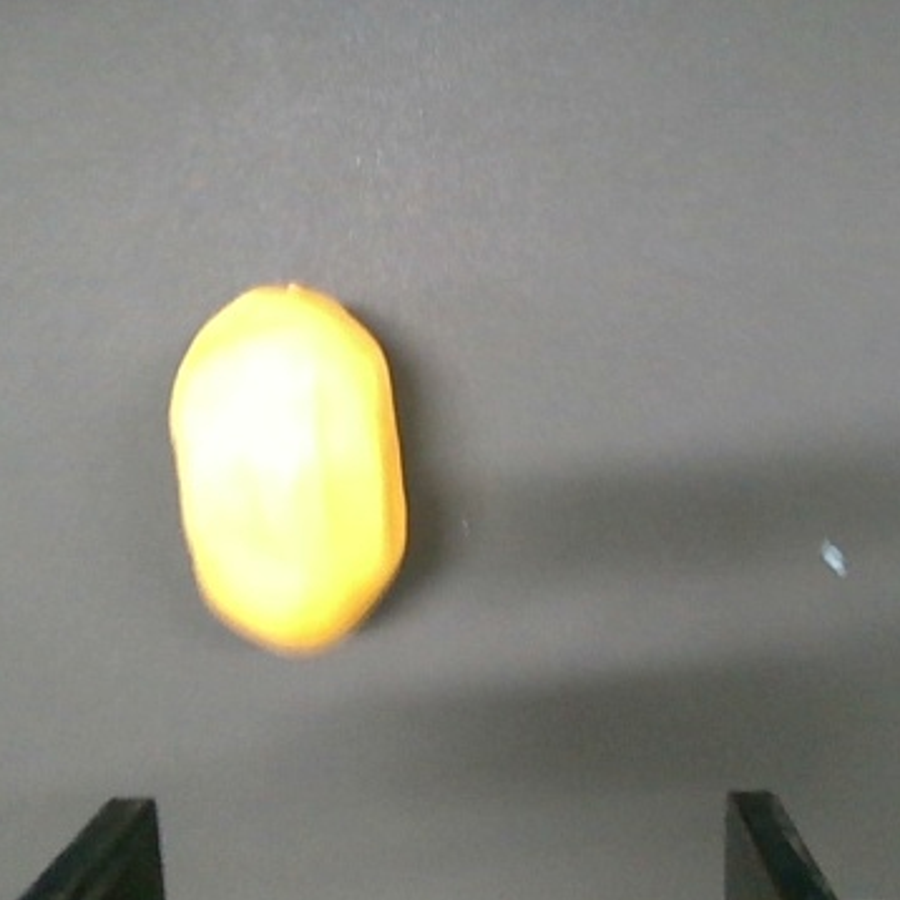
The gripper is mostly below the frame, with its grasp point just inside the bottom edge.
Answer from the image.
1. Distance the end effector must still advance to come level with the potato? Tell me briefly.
The potato: 75 millimeters.
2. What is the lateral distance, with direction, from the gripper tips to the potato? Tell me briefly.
Just about 43 millimeters left.
